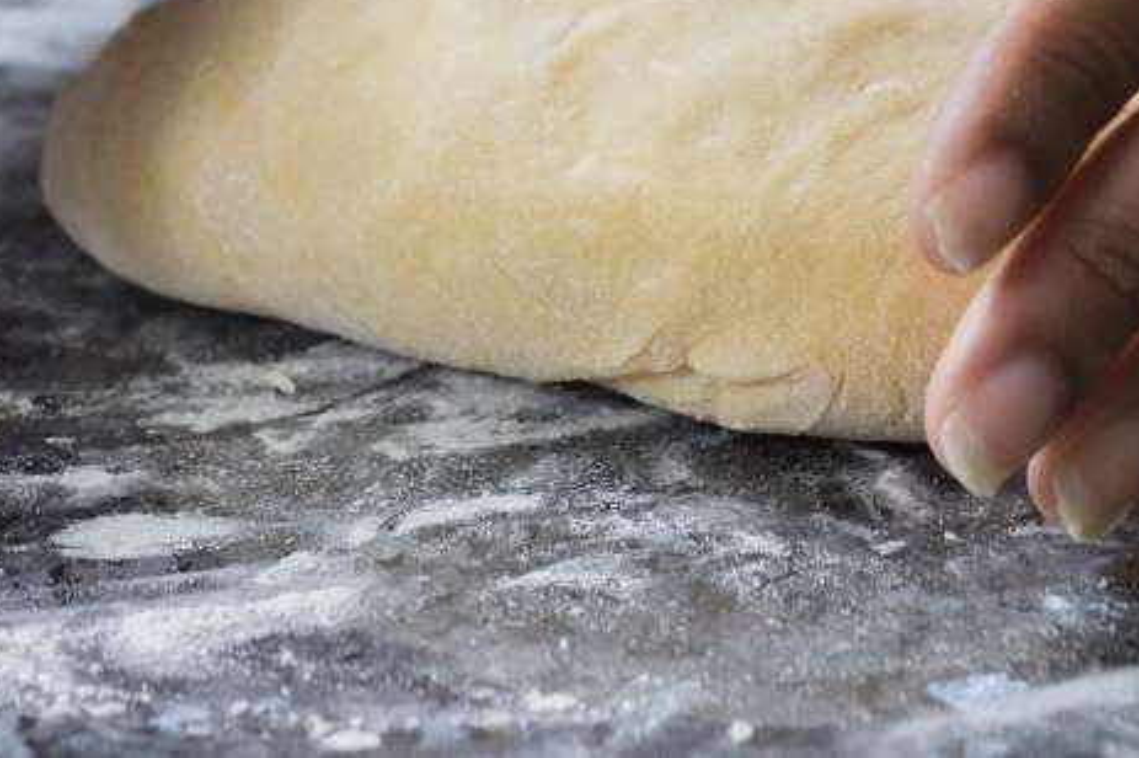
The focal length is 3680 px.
The image puts the dough at 567,121 at a depth of 49.2 cm.
The range from the camera to the surface at 225,409 is 50.3 cm.
From the lens, the surface at 849,426 is about 47.4 cm away.
